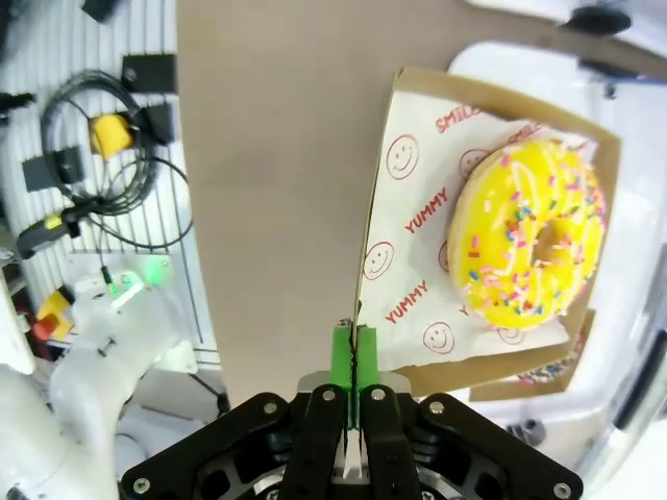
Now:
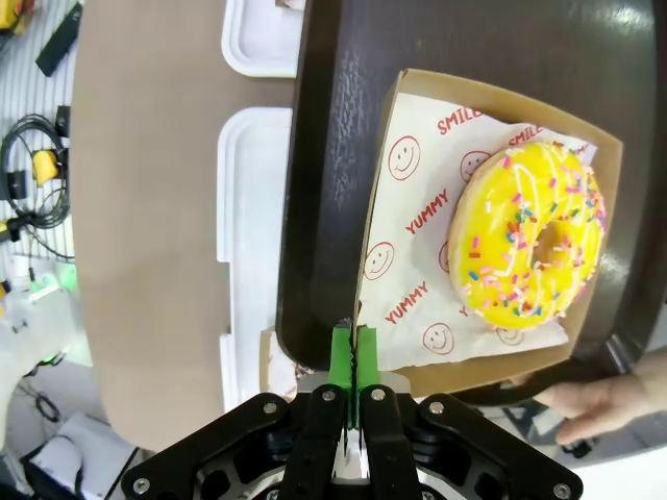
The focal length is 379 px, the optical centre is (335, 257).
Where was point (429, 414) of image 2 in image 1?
on the gripper
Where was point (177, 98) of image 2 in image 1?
[363, 23]
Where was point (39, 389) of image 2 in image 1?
hidden
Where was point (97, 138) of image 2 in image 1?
[230, 78]
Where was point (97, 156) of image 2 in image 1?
[232, 105]
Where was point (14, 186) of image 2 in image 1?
[64, 168]
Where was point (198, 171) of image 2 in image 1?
hidden
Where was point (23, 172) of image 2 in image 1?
[75, 148]
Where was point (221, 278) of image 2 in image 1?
hidden
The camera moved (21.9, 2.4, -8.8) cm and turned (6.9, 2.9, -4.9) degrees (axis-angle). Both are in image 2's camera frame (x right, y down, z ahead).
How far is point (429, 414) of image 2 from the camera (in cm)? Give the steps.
Same point in image 1: it moves with the camera, so can't triangulate
Estimated depth: about 9.6 cm
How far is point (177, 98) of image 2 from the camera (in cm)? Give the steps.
Same point in image 1: (363, 23)
Lens distortion: too large to triangulate
Estimated depth: about 40.7 cm
